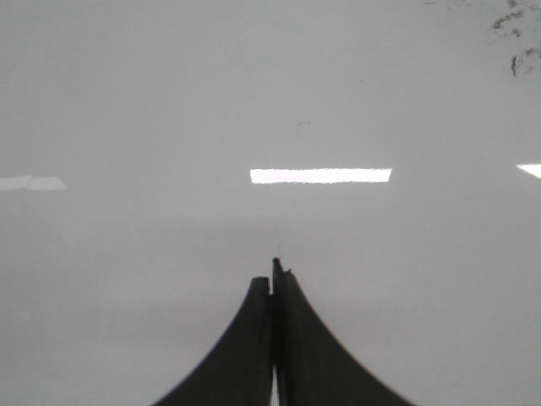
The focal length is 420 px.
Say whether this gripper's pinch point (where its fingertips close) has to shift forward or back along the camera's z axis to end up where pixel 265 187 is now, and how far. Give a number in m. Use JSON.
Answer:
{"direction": "forward", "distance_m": 0.194}

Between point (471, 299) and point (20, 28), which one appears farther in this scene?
point (20, 28)

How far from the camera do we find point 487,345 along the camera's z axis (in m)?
0.295

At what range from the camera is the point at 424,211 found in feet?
1.005

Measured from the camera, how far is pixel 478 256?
0.991 feet

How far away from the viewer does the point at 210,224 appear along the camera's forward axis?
1.016 feet

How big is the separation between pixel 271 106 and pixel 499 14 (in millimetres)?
185

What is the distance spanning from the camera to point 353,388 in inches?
2.54

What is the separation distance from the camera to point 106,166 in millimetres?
316

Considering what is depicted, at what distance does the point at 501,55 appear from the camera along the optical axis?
315 mm

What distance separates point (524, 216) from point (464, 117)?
84 mm

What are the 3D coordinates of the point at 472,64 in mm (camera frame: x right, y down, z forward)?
(154, -96, 315)

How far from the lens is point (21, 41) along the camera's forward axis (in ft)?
1.070

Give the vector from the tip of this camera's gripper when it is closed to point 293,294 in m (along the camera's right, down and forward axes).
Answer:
(0.003, -0.007, -0.016)

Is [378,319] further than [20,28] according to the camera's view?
No

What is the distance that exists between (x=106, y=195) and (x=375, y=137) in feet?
0.677

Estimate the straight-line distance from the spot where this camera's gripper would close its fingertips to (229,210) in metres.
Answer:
0.197

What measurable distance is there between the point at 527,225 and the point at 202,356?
254mm

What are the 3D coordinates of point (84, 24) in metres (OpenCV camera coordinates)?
(-0.142, -0.130, 0.325)

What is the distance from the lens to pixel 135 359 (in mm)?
304

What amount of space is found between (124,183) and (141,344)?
0.118 meters

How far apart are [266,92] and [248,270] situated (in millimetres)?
134

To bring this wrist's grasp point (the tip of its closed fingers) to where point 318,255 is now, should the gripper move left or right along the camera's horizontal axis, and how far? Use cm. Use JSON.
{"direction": "right", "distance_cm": 3.4}

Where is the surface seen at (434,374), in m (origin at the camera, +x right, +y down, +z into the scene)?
(0.116, 0.127, 0.294)
